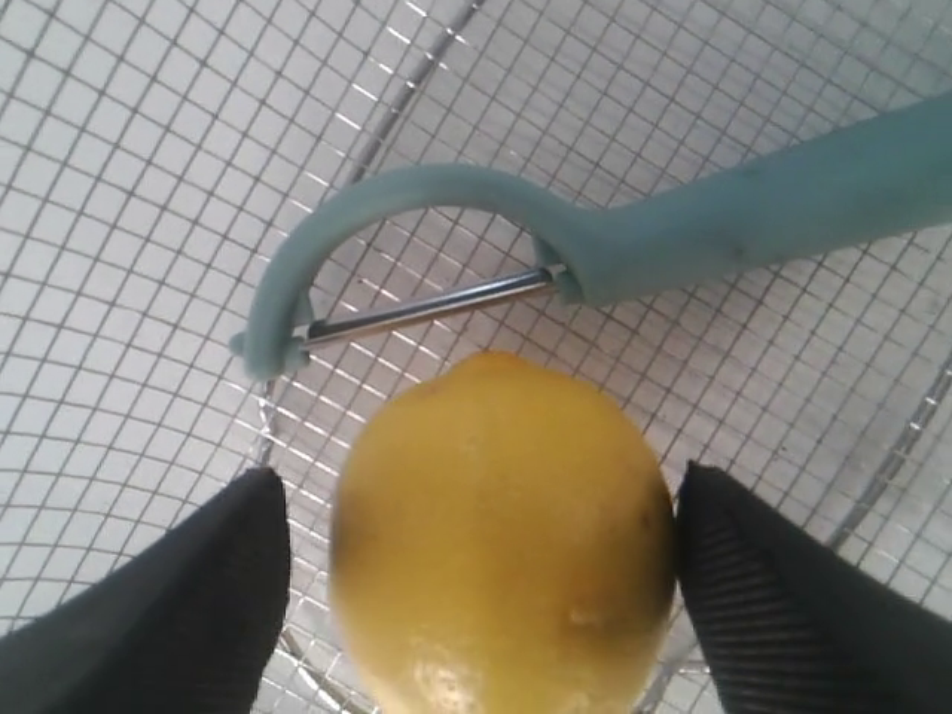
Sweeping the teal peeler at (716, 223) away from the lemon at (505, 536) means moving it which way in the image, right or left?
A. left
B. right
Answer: B
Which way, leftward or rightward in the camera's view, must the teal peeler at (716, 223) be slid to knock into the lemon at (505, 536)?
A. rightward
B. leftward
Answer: B
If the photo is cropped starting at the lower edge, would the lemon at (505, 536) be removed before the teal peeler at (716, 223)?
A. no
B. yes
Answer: B
